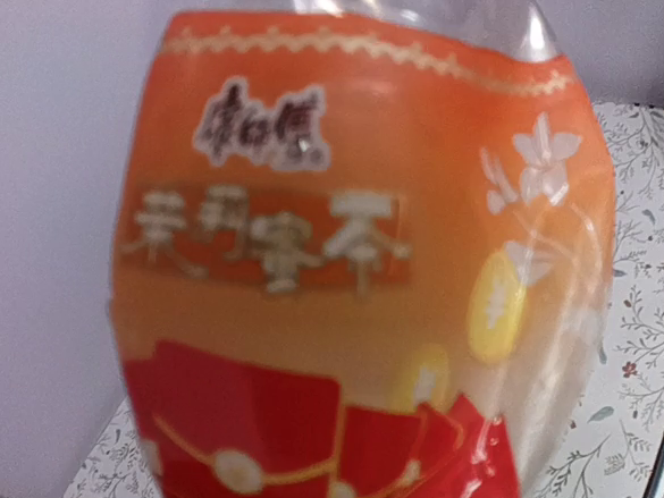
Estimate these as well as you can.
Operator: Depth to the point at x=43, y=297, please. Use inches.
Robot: 18.4
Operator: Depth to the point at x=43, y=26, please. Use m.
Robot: 0.375
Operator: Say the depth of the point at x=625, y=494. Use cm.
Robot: 24.1
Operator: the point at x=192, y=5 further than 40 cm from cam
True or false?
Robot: true
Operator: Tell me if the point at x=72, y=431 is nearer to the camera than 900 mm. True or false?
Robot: true
